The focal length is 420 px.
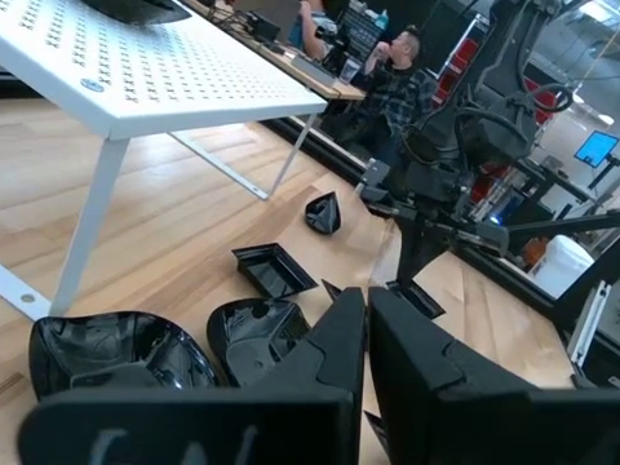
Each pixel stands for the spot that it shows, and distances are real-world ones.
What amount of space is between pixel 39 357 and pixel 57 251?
0.359ft

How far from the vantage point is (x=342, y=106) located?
2.32 metres

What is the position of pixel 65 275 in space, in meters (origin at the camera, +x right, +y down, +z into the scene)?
(-0.131, 0.023, 0.229)

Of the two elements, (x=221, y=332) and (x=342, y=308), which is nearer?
(x=342, y=308)

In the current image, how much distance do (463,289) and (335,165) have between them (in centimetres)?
31.4

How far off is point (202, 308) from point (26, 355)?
0.12m

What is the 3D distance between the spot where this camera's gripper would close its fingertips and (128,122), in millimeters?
147

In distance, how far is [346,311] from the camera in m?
0.09

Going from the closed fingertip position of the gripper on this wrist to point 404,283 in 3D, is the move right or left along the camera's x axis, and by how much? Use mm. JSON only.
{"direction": "right", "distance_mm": 99}

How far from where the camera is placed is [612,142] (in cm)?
317.6

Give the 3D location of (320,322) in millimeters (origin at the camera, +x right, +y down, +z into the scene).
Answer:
(2, 18, 84)

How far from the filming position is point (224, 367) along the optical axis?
0.853ft

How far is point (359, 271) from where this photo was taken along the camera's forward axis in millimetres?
499

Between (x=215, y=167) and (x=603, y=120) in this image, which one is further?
(x=603, y=120)

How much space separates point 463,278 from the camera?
2.180 feet

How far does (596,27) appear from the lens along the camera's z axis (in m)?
3.33

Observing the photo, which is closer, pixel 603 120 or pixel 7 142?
pixel 7 142

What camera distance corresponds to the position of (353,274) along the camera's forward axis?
1.592 feet

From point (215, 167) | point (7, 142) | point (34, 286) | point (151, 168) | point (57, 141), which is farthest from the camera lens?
point (215, 167)

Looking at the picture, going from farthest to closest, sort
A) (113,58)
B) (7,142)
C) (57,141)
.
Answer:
(57,141)
(7,142)
(113,58)

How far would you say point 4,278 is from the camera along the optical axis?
25.7cm

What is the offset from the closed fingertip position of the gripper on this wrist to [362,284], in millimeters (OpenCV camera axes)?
(45, 40, 370)

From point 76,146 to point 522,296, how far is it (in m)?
0.71

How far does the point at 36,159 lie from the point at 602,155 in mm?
3902

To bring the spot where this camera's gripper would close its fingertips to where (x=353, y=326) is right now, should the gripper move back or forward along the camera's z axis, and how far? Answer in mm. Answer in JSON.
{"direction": "back", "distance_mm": 28}

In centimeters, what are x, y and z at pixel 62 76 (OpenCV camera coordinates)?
(-10.9, -6.9, 18.9)

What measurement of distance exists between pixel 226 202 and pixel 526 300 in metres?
0.57
